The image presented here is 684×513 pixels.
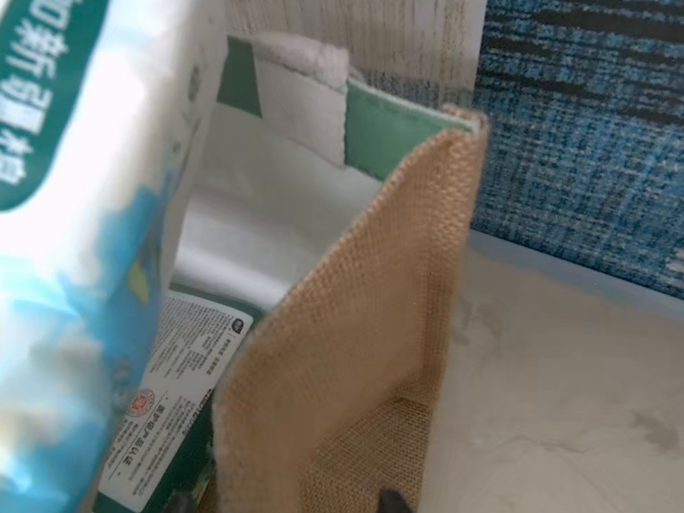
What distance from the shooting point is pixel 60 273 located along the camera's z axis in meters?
0.073

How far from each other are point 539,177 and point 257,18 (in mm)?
222

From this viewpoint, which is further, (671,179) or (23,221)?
(671,179)

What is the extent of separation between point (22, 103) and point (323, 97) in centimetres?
9.5

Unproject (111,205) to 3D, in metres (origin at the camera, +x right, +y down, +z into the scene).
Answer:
(-0.040, -0.008, 0.076)

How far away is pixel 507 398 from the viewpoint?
31.2 cm

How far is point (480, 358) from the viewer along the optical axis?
0.326 meters

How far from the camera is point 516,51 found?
0.272 metres

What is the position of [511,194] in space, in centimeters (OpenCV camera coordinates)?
(11.9, -4.1, 35.5)

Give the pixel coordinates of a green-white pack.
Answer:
(182, 396)

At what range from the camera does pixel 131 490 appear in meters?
0.226

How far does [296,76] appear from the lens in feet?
0.501

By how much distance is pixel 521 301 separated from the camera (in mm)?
343

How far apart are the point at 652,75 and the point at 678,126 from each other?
3.2cm

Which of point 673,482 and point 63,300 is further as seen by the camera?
point 673,482

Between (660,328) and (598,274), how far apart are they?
52 millimetres

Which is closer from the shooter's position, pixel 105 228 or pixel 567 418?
pixel 105 228

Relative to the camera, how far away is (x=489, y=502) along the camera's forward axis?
28.5 centimetres
